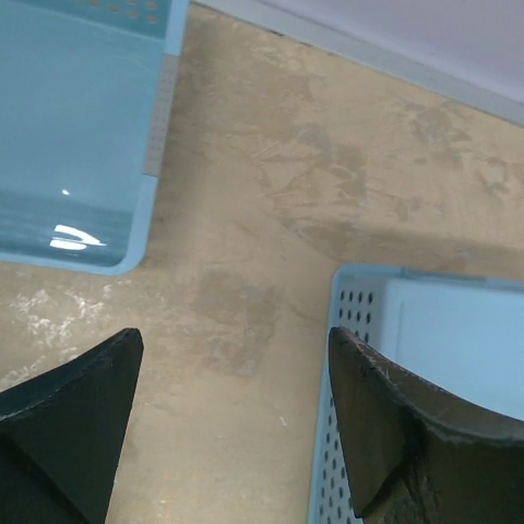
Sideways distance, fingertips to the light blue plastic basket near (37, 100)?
Left: 161 mm.

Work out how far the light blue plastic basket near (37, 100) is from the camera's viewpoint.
Approx. 327 mm.

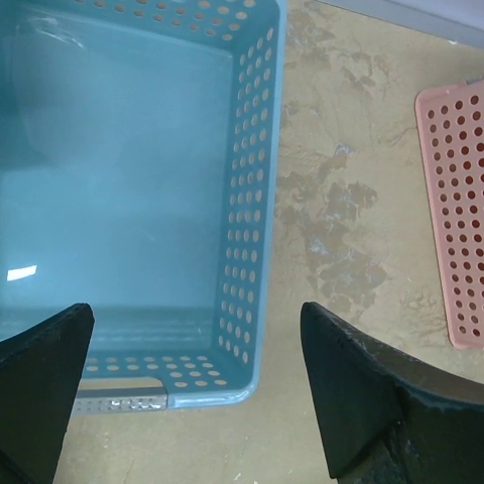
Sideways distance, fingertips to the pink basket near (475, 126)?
Right: 256 mm.

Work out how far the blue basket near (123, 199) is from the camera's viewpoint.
Approx. 323 mm.

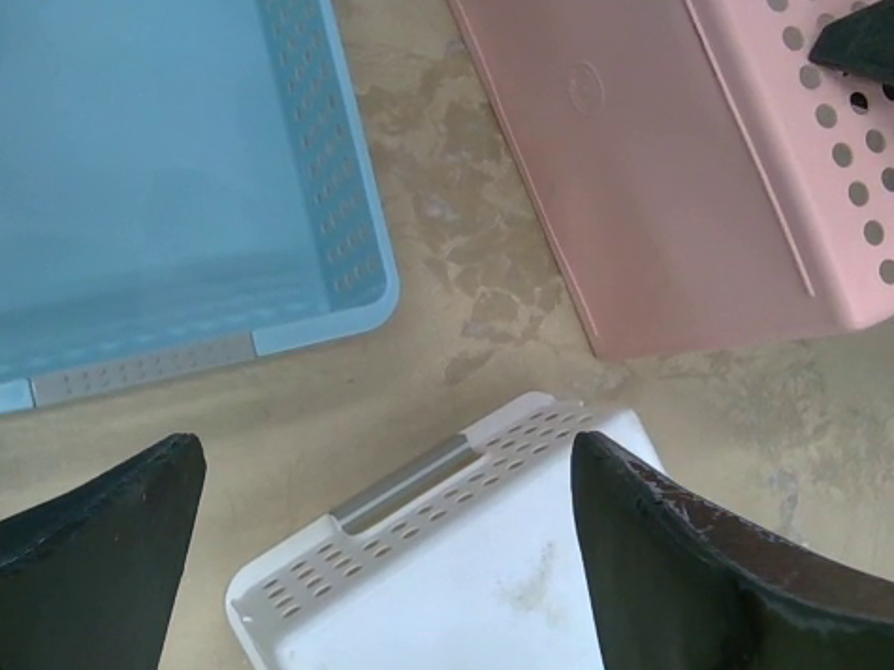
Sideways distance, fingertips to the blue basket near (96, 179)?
Left: 148 mm.

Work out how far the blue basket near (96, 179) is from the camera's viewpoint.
Approx. 350 mm.

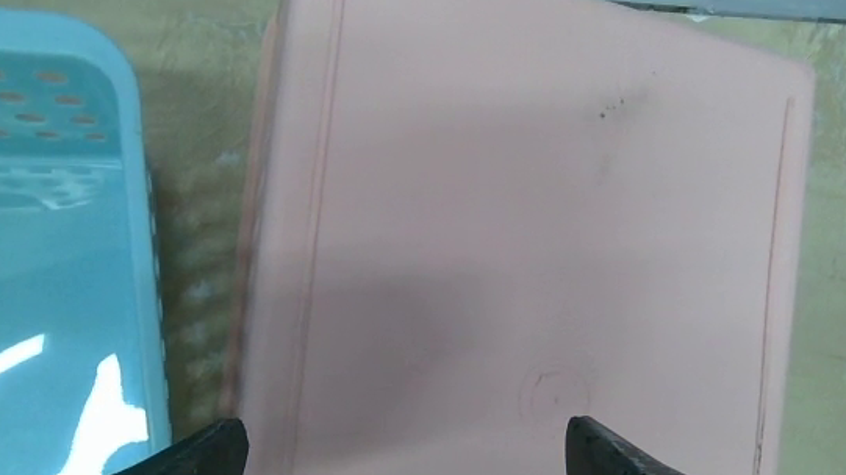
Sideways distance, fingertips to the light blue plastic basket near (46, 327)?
Left: 137 mm.

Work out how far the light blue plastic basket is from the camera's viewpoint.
Approx. 223 mm.

